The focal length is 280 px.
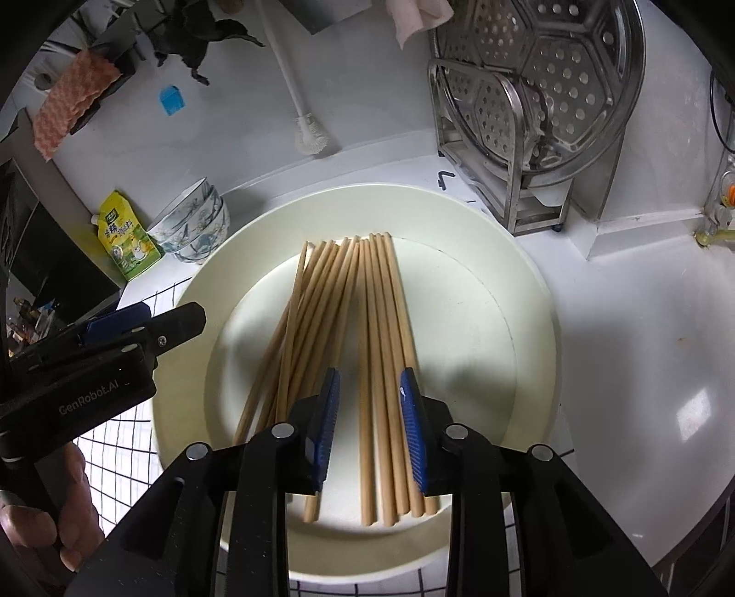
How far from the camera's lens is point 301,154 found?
1.227 feet

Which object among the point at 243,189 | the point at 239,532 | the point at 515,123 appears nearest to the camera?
the point at 239,532

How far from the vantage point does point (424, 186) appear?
347mm

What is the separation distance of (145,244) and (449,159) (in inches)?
21.83

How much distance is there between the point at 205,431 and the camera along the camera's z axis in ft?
0.638

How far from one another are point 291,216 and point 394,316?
137 millimetres

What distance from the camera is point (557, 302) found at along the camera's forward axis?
0.213m

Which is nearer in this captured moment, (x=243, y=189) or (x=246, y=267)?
(x=246, y=267)

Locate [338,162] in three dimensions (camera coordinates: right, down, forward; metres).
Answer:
(-0.047, -0.231, 0.388)

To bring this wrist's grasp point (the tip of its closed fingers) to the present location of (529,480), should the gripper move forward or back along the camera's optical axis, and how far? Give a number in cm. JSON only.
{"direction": "back", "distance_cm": 7.3}

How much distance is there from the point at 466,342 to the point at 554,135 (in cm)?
17.6

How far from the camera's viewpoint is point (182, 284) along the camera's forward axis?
0.332 m

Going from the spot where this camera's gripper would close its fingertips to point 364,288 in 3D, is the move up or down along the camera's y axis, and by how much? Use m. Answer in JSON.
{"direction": "up", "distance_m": 0.058}

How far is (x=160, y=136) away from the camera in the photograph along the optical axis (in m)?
0.285

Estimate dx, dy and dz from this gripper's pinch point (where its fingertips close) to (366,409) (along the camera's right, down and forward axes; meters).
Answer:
(-0.003, 0.029, 0.054)

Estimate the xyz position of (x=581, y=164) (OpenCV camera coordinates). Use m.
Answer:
(0.144, -0.100, 0.130)

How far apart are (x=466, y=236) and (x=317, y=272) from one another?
13.6cm

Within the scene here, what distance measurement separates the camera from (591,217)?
0.207 meters

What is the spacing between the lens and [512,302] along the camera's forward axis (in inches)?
7.05

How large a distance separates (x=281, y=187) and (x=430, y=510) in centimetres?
45.6

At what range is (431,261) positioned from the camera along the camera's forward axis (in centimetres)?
24.0

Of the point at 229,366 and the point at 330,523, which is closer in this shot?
the point at 330,523

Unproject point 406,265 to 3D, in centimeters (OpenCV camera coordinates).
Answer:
(3.3, -4.2, 24.4)

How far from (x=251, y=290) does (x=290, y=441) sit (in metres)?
0.232

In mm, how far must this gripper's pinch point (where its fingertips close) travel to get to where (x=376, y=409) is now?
60

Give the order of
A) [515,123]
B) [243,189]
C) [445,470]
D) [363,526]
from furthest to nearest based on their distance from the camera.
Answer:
[243,189]
[515,123]
[363,526]
[445,470]
